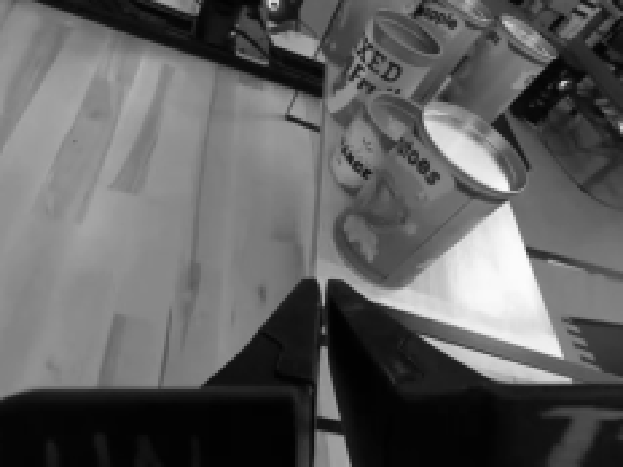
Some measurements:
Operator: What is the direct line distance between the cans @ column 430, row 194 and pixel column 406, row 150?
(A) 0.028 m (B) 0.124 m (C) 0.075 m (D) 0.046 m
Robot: A
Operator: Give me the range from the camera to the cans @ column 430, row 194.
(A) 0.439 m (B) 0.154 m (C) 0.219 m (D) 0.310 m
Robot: C
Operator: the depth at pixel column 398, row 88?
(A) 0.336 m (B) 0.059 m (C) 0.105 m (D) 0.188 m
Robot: A
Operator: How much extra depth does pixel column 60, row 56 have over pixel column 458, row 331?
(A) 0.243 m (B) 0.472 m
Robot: A
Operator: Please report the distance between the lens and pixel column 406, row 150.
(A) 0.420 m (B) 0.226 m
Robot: B
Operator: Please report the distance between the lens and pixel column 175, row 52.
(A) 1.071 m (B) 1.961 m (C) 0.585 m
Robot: C
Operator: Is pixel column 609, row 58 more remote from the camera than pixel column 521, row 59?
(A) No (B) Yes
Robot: B
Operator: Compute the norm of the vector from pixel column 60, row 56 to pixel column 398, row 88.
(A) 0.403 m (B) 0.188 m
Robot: A
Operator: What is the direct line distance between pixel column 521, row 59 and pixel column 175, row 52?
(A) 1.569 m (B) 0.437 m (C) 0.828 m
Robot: B
